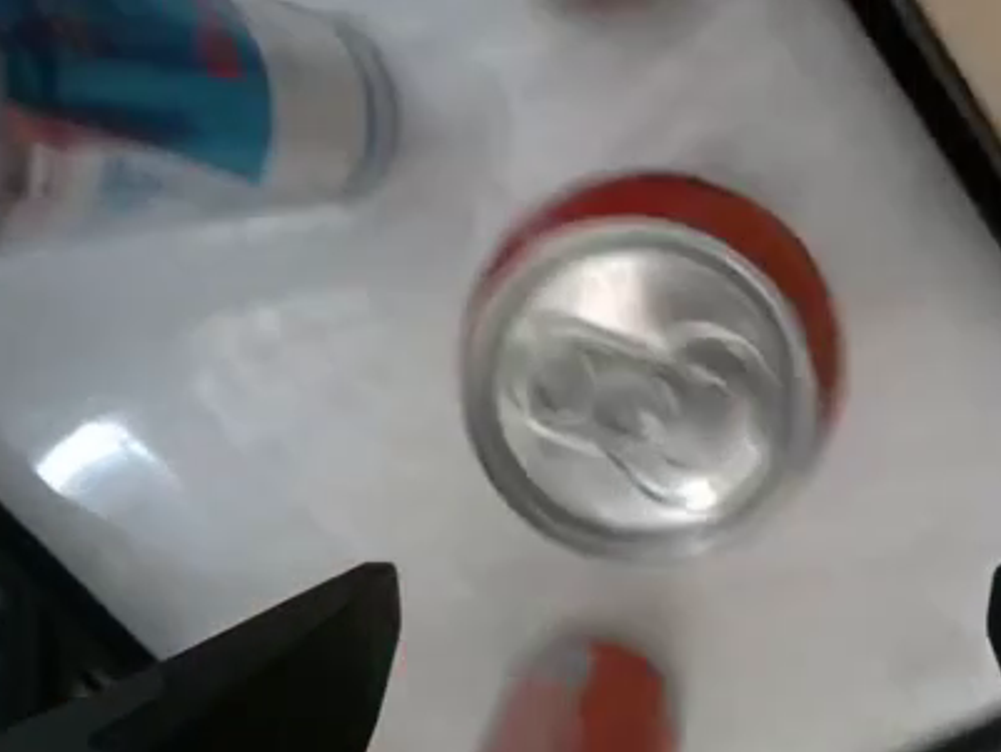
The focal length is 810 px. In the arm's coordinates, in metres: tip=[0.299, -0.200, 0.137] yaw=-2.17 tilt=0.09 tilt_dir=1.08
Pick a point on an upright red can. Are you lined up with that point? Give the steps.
Upright red can: at (652, 395)
Spot straight below the gripper: (689, 530)
Gap right in the picture ≈ -0.006 m
Gap up in the picture ≈ 0.021 m
Picture right, in the arm's axes = (cos(yaw), sin(yaw)) = (cos(-2.17), sin(-2.17)) = (-0.564, -0.826)
Picture up, in the arm's axes = (-sin(yaw), cos(yaw)) = (0.826, -0.564)
Move = gap right · picture right + gap up · picture up = -0.006 · (-0.564, -0.826) + 0.021 · (0.826, -0.564) = (0.021, -0.007) m
Target = tip + move = (0.299, -0.200) + (0.021, -0.007) = (0.320, -0.207) m
Distance to move = √(0.021² + (-0.007)²) = 0.022 m
Lined up (within 0.02 m)? 0.022 ≥ 0.02, so no
